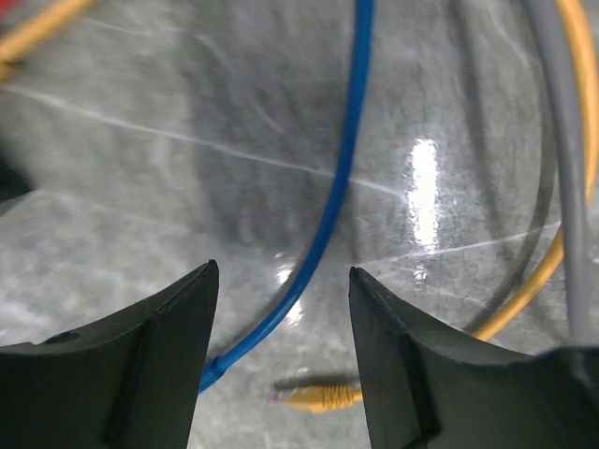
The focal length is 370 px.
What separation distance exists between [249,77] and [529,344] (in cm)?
17.5

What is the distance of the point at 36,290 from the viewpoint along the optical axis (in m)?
0.180

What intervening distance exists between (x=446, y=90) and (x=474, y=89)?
0.034 feet

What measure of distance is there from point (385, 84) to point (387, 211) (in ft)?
0.165

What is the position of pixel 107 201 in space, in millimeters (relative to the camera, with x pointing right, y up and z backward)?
(-84, 11, -160)

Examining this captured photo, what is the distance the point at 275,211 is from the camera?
15.7cm

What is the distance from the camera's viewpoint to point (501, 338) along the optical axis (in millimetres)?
173

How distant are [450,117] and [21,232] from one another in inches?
7.66

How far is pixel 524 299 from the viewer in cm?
16.2

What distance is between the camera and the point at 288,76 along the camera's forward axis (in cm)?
13.7

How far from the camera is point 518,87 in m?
0.134

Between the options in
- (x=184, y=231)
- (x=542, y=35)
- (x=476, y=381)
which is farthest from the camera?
(x=184, y=231)

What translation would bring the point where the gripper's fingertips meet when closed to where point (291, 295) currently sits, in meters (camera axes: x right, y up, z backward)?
(0.003, -0.014, -0.020)

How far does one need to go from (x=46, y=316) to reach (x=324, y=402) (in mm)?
148

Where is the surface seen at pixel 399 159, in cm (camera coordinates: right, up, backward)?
(4.0, 2.7, -14.6)

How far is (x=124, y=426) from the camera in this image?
0.236 ft

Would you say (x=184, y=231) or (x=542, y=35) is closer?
(x=542, y=35)

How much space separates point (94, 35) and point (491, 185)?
0.165 m

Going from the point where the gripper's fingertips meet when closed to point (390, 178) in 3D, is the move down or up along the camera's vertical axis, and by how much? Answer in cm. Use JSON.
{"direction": "up", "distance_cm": 3.7}

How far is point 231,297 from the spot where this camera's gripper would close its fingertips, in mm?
39

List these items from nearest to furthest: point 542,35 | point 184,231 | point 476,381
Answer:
point 476,381 < point 542,35 < point 184,231

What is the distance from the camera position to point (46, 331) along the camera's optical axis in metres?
0.189

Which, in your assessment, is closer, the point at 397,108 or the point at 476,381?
the point at 476,381

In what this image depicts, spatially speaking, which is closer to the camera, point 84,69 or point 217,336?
point 84,69

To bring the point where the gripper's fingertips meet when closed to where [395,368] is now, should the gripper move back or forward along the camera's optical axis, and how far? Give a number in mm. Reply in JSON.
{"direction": "back", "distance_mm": 71}

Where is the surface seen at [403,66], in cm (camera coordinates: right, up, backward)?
(3.9, 5.9, -13.4)

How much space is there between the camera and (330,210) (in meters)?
0.155
